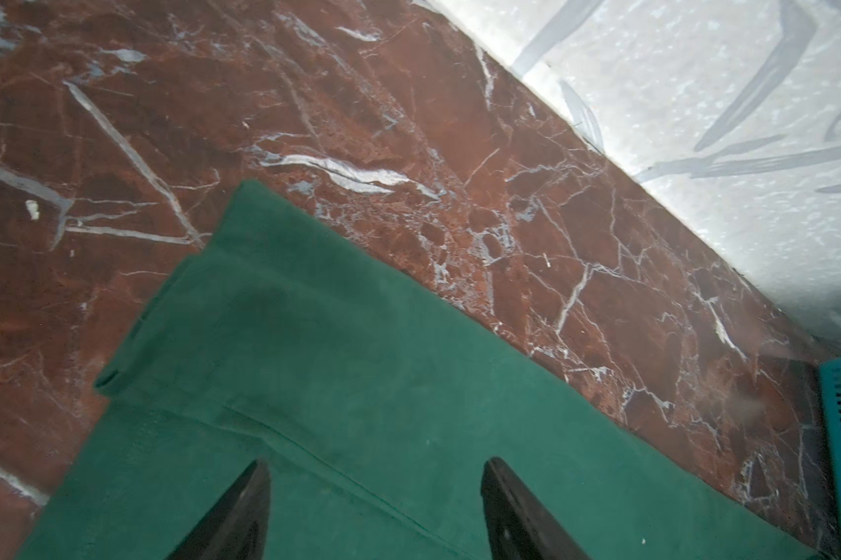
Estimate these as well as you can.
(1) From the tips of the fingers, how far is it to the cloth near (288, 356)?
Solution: 0.097 m
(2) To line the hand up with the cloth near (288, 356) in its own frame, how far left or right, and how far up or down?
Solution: 0.045 m left / 0.021 m down
